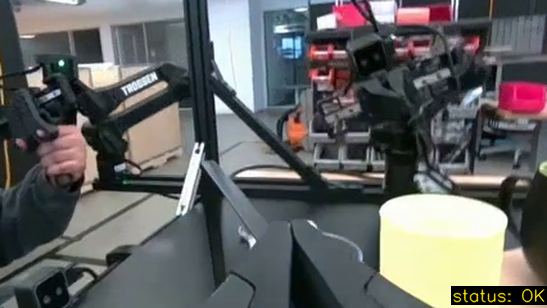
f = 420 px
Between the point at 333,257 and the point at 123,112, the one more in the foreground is the point at 333,257.
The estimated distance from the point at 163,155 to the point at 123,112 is 3.18m.
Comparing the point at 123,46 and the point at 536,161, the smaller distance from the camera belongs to the point at 536,161.
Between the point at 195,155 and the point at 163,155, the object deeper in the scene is the point at 163,155.
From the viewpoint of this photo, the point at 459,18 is 3.69m away.
